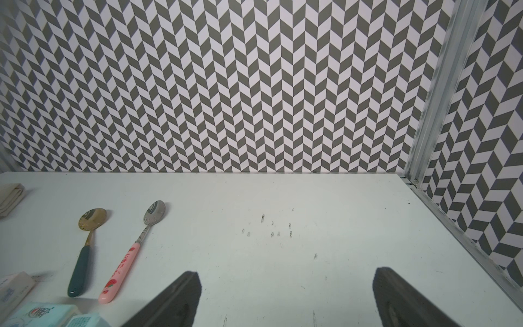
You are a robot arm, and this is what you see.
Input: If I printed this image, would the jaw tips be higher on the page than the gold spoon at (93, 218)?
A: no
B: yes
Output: A
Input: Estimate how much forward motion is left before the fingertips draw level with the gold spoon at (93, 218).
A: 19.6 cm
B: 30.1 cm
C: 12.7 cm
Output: A
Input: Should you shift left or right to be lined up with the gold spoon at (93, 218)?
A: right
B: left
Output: B
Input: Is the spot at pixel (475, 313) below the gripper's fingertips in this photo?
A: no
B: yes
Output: B
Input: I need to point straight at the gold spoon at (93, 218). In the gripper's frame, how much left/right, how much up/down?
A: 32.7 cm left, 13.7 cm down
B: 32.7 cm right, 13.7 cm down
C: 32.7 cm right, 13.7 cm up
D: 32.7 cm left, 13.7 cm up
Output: A
